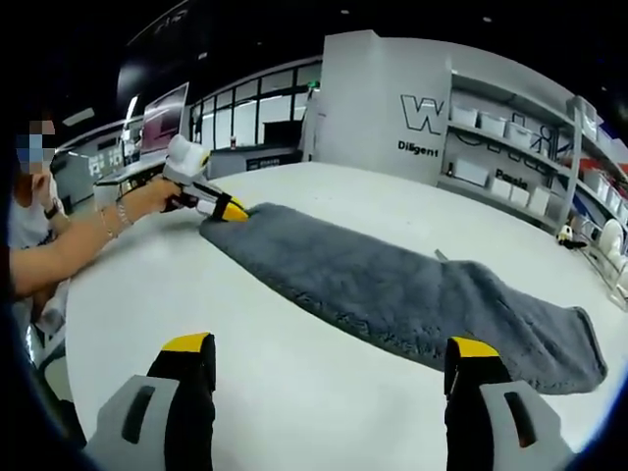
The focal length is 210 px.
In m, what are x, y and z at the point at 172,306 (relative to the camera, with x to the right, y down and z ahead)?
(-0.167, 0.067, 0.174)

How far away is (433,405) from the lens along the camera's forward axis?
0.108 meters

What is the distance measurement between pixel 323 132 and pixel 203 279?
2.765 metres

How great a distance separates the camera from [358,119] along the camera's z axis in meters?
2.287

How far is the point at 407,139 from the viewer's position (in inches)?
85.70

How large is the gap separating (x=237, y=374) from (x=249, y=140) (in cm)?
498.7

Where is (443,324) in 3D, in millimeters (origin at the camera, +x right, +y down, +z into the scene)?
(115, 78, 170)

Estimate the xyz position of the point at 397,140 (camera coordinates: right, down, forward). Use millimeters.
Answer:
(898, -1292, 2237)

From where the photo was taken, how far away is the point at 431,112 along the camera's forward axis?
187.4 centimetres

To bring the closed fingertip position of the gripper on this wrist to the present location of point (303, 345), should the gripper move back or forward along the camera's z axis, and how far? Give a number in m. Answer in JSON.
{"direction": "forward", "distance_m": 0.034}

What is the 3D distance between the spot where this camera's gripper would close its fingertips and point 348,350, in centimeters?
4.8

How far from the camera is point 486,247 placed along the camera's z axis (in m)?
0.348

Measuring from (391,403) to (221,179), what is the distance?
841 millimetres

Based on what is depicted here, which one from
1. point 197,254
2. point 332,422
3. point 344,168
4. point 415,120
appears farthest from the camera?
point 415,120

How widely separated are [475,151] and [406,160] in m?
0.903

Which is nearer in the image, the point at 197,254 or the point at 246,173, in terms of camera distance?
the point at 197,254

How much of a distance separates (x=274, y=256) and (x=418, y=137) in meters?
2.554

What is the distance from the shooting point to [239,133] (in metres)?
4.179

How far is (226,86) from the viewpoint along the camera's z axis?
3.616m

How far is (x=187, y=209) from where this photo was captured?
423 mm

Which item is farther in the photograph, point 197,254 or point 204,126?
point 204,126

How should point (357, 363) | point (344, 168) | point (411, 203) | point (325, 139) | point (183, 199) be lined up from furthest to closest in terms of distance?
point (325, 139), point (344, 168), point (411, 203), point (183, 199), point (357, 363)

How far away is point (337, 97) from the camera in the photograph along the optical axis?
223.0cm

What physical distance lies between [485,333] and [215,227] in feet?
1.354

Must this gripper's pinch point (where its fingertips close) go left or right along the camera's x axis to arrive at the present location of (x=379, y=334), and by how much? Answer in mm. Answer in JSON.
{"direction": "right", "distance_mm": 36}

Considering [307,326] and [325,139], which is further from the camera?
[325,139]

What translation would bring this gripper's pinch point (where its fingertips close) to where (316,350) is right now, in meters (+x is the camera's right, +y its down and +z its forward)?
(-0.019, 0.034, 0.031)
